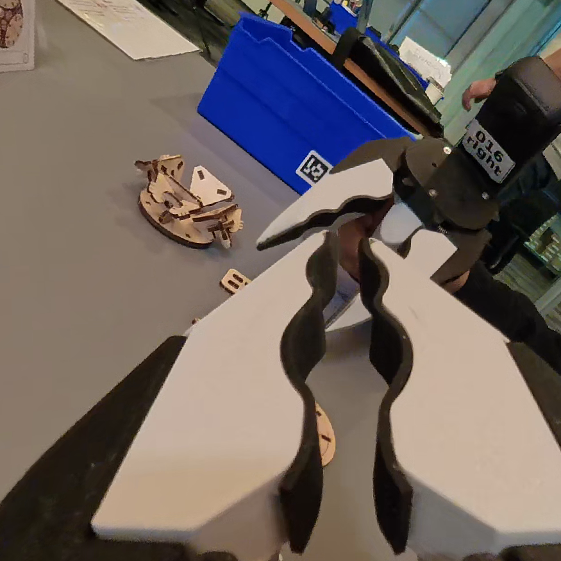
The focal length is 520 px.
Operator: I'd like the distance from the camera to point x=344, y=141. [centimeters] No need to be exact.
Robot: ~50 centimetres
Operator: Could you estimate how far point x=241, y=337 is from the camera (centimeters)? No need to be exact.
Robot: ~10 centimetres
Operator: How far does point x=6, y=379 lie from the point of view of this shot (centimeters)? No need to be exact.
Robot: ~20 centimetres
